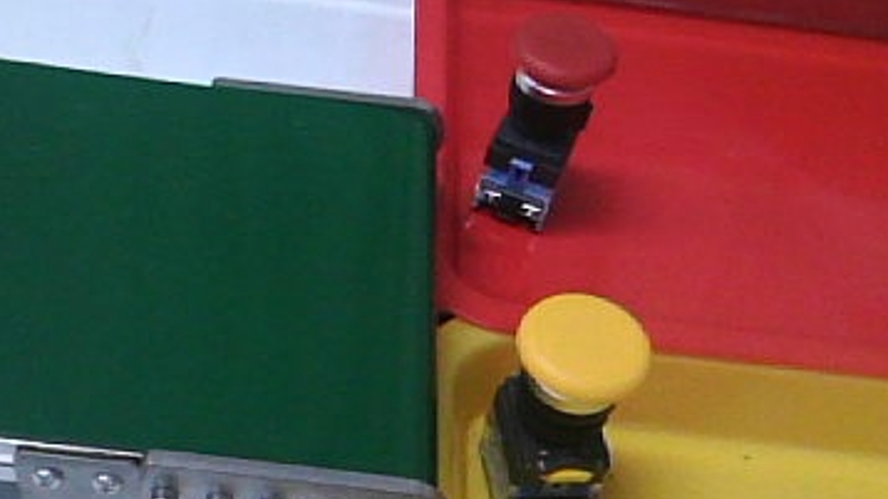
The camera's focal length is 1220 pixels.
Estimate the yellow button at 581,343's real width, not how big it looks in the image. roughly 3.6 centimetres
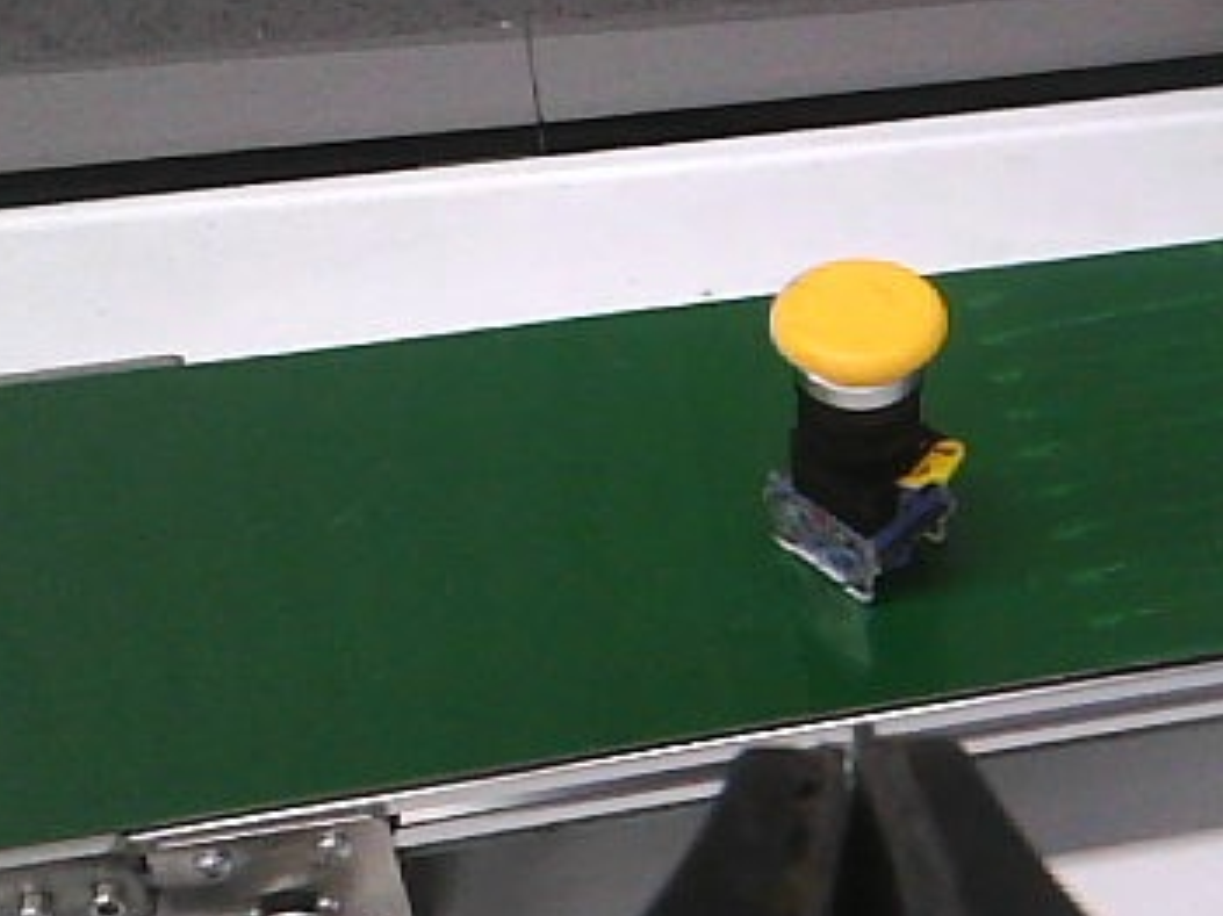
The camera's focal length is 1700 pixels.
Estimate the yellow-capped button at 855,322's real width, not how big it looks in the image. roughly 3.6 centimetres
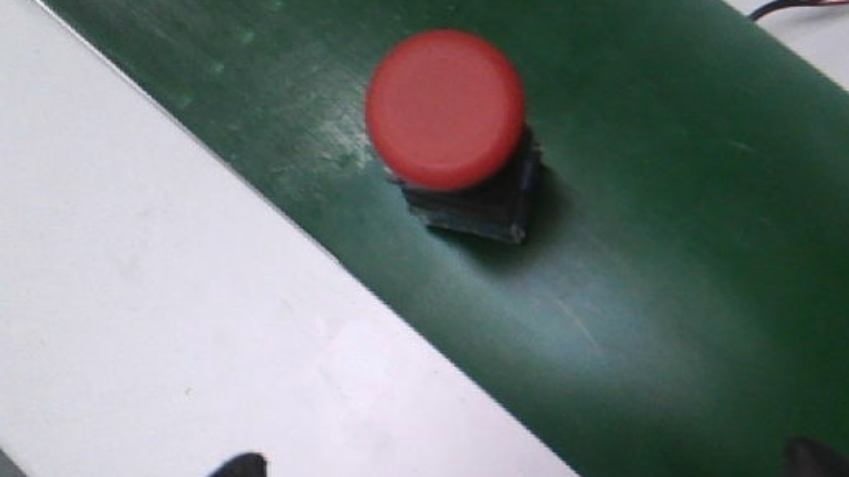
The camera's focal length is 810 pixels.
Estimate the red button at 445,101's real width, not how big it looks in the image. roughly 3.8 centimetres
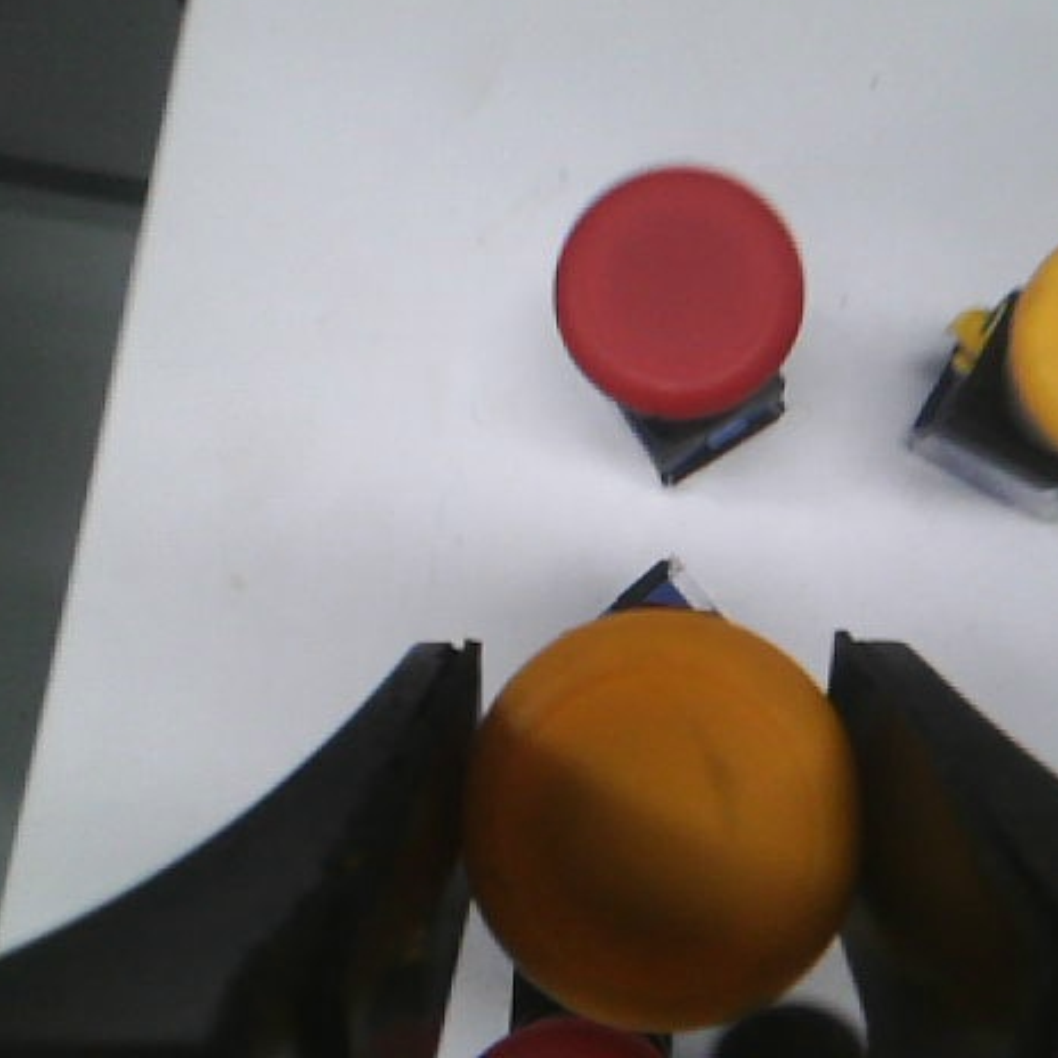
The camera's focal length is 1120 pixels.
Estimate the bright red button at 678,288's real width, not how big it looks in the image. roughly 3.7 centimetres
